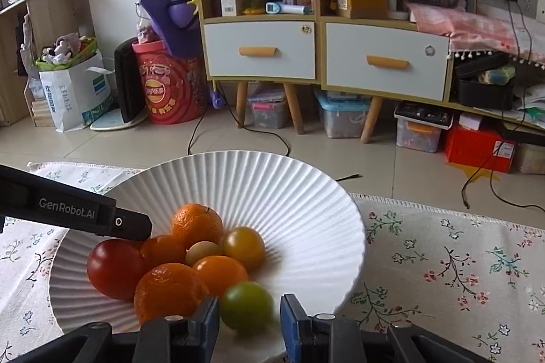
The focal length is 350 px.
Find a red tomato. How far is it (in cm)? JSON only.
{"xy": [115, 270], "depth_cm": 19.2}
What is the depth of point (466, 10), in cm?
83.6
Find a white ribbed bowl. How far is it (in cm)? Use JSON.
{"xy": [310, 225], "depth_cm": 23.6}
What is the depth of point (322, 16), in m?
0.849
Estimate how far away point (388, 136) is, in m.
1.100
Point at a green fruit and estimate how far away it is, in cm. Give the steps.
Position in the image: (245, 303)
Edge pixels: (246, 281), (246, 335)
Apparent size = 335 - 281 = 54 px
Real size ≈ 2.7 cm
Depth = focal length · real size / apparent size = 350 · 2.7 / 54 = 17.5 cm
